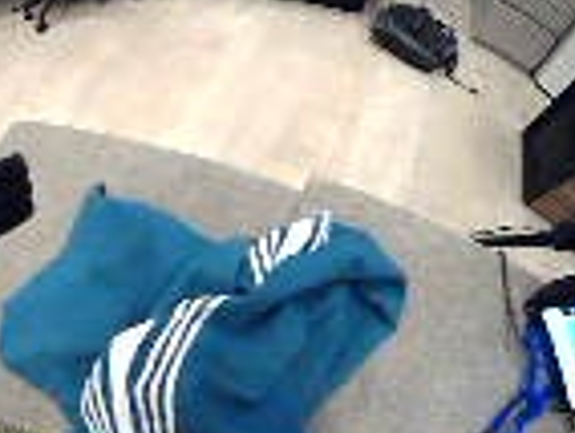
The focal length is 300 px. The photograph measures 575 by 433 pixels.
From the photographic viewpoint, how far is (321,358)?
0.617 ft

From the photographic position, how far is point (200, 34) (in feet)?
4.163

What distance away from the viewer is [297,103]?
3.590 feet

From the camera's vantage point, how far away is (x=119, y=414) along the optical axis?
11.1cm

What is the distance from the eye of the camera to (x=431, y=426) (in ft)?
0.672

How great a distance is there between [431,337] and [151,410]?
22.9 cm

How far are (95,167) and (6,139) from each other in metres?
0.163

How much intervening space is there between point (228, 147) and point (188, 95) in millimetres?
308

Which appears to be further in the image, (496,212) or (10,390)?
(496,212)

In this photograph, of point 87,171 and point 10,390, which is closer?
point 10,390

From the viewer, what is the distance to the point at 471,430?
0.673ft

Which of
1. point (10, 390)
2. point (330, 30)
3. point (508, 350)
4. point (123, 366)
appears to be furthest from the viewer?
point (330, 30)

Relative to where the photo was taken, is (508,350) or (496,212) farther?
(496,212)

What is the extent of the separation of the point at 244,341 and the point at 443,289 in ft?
0.656

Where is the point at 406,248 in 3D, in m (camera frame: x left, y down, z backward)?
(-0.108, 0.025, -0.272)

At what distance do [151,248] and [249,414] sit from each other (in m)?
0.129

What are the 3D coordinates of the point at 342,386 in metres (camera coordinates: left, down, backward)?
(-0.046, 0.127, -0.210)

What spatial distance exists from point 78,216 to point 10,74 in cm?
180.5

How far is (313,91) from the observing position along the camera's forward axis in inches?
44.47

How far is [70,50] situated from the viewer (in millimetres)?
1254

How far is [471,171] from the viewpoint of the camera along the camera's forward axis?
3.396ft

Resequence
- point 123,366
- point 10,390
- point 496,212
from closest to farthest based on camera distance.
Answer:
point 123,366 < point 10,390 < point 496,212

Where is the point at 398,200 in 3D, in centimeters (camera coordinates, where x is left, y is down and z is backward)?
(-34.1, -6.0, -94.2)
